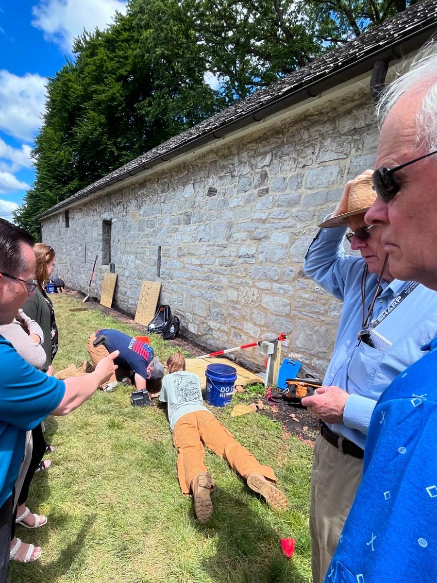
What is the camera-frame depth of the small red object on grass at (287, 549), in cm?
216.0
